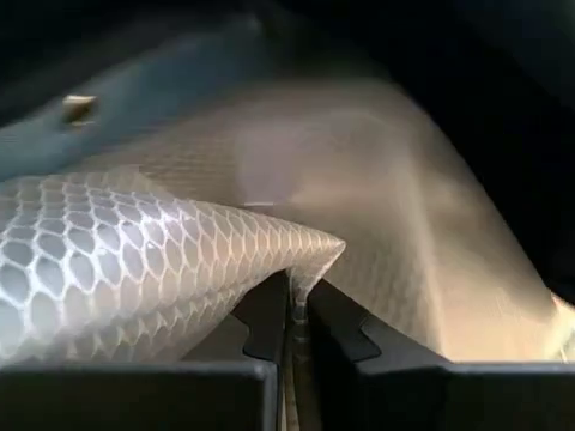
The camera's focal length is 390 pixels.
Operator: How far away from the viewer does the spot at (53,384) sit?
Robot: ~1.3 inches
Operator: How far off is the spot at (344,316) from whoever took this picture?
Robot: ~2.9 inches
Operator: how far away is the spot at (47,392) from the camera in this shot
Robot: ~1.3 inches
